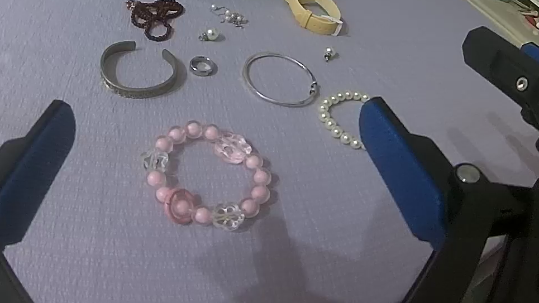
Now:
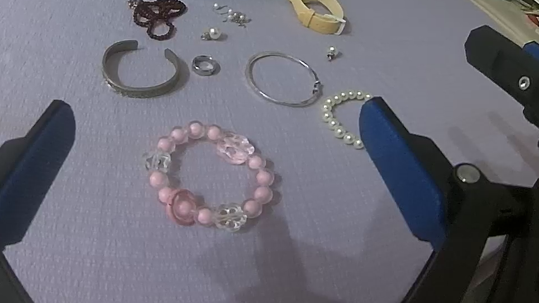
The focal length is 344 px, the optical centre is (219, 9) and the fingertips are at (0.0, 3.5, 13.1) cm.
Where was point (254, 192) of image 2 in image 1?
[252, 191]
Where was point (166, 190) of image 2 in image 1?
[163, 189]
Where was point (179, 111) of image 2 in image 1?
[177, 111]
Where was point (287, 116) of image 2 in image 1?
[285, 116]
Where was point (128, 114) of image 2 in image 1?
[126, 113]
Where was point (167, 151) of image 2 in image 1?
[165, 151]
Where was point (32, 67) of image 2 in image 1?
[31, 67]
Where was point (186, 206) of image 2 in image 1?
[184, 205]
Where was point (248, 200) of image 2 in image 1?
[245, 199]
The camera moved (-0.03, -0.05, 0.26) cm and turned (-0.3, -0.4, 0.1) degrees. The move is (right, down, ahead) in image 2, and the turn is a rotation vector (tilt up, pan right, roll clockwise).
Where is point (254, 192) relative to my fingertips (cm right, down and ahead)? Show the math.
In image 1: (252, 191)
Lens distortion: too large to triangulate
Estimated depth ≈ 19.9 cm
Right of the camera ≈ 2.3 cm
Down from the camera ≈ 11.8 cm
Offset = (right, down, depth) − fingertips = (2.3, 11.8, 19.9) − (0.0, 3.5, 13.1) = (2.3, 8.3, 6.8) cm
Between the fingers? no
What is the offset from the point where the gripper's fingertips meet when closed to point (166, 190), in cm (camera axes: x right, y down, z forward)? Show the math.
In image 1: (163, 189)
Lens distortion: too large to triangulate
Estimated depth ≈ 18.8 cm
Right of the camera ≈ -3.3 cm
Down from the camera ≈ 11.1 cm
Offset = (right, down, depth) − fingertips = (-3.3, 11.1, 18.8) − (0.0, 3.5, 13.1) = (-3.3, 7.6, 5.7) cm
Between the fingers? no
